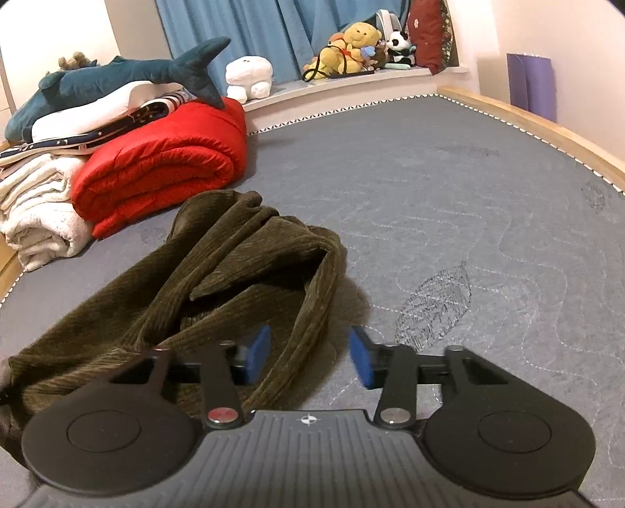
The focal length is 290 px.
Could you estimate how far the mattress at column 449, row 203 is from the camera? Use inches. 18.0 in
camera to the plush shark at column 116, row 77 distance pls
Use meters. 0.684 m
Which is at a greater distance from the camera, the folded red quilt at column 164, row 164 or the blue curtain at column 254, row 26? The blue curtain
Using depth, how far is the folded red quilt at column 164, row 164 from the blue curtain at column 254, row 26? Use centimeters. 134.2 cm
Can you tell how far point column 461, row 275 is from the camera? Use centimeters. 34.0 cm
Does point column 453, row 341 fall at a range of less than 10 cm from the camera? No
